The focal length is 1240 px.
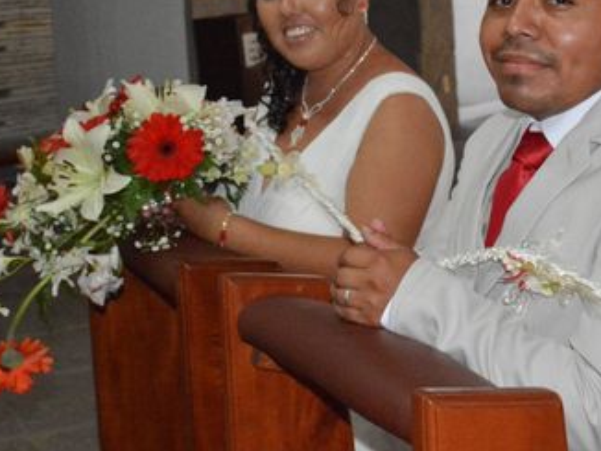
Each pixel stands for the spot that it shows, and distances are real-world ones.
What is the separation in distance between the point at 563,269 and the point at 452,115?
8.39 metres

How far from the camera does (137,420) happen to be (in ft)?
7.26

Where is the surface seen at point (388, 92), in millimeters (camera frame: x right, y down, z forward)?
(164, -250, 2315)

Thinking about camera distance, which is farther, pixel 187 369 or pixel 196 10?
pixel 196 10

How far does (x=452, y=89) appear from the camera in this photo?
9.58 m

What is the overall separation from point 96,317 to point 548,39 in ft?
3.55

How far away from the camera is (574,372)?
1258 millimetres

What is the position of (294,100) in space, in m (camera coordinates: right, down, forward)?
(-0.01, -0.27, 2.67)

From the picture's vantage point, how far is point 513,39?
1.48 metres

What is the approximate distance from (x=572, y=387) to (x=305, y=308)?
0.99 feet

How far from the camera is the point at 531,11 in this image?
1.47 m

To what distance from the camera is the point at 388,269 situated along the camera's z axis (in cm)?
133

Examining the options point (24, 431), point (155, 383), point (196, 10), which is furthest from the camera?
point (196, 10)

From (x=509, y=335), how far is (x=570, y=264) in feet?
0.51

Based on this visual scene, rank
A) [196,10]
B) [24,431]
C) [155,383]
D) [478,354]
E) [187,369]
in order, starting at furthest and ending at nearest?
1. [196,10]
2. [24,431]
3. [155,383]
4. [187,369]
5. [478,354]

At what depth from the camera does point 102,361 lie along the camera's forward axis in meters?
2.23

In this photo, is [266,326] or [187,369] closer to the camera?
[266,326]

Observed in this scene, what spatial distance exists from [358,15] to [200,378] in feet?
3.49

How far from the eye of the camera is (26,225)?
2027mm

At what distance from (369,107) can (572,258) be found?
993 millimetres

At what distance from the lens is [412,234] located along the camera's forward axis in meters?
2.27

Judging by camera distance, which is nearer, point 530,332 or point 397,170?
point 530,332

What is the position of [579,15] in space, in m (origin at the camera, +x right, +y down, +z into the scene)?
(0.34, -0.25, 1.46)
